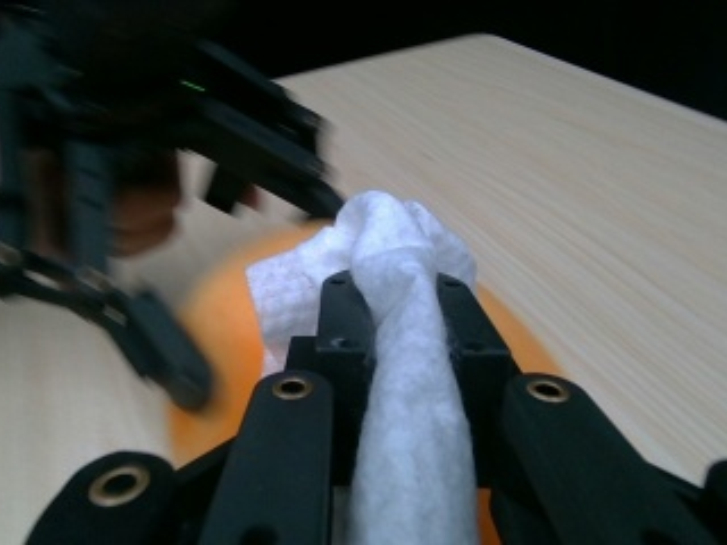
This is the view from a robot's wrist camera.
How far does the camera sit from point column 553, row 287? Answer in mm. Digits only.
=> 293
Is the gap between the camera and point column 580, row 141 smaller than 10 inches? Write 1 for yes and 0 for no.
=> 0
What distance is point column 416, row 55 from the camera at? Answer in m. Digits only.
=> 0.590
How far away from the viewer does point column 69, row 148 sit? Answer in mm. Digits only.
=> 147
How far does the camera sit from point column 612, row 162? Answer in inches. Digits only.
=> 15.7
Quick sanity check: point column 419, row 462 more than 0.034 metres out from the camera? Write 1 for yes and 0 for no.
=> 1
